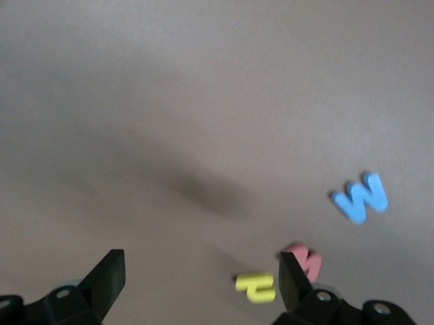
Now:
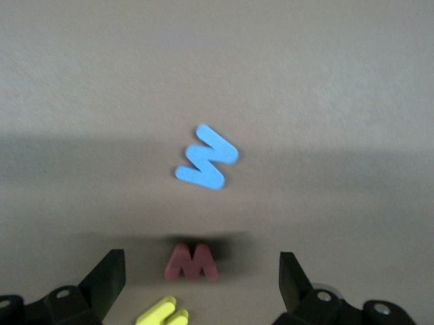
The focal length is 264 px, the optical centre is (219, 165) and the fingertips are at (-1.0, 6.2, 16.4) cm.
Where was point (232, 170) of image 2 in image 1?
[375, 215]
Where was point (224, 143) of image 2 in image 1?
[382, 194]
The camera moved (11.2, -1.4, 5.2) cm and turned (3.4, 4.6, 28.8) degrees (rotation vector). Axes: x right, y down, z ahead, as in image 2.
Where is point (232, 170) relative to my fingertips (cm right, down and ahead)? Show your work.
Match in image 1: (375, 215)
Lens distortion: small
Without the rotation = (375, 215) rotated by (-3.4, -4.6, -28.8) degrees = (357, 155)
Disparity in x = 357 - 232 = 125 px
Pixels from centre = 357 - 219 = 138 px
Depth = (focal length * move right - pixels from centre * move ahead) / disparity = (264 * 11.2 - 138 * 5.2) / 125 = (2956.8 - 717.6) / 125 = 2239.2 / 125 = 17.9 cm
Right of the camera = (x - centre x) * depth / focal length = (232 - 219) * 17.9 / 264 = 0.9 cm
Down from the camera = (y - centre y) * depth / focal length = (170 - 165) * 17.9 / 264 = 0.3 cm
From the fingertips = (right, down, depth) - fingertips = (0.9, 0.3, 17.9) - (-1.0, 6.2, 16.4) = (1.9, -5.9, 1.5) cm
Between the fingers? no
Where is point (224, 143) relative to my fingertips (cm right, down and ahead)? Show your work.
Match in image 1: (382, 194)
Lens distortion: small
Without the rotation = (382, 194) rotated by (-3.4, -4.6, -28.8) degrees = (353, 134)
Disparity in x = 353 - 224 = 129 px
Pixels from centre = 353 - 219 = 134 px
Depth = (focal length * move right - pixels from centre * move ahead) / disparity = (264 * 11.2 - 134 * 5.2) / 129 = (2956.8 - 696.8) / 129 = 2260 / 129 = 17.5 cm
Right of the camera = (x - centre x) * depth / focal length = (224 - 219) * 17.5 / 264 = 0.3 cm
Down from the camera = (y - centre y) * depth / focal length = (143 - 165) * 17.5 / 264 = -1.5 cm
From the fingertips = (right, down, depth) - fingertips = (0.3, -1.5, 17.5) - (-1.0, 6.2, 16.4) = (1.3, -7.7, 1.1) cm
Between the fingers? no
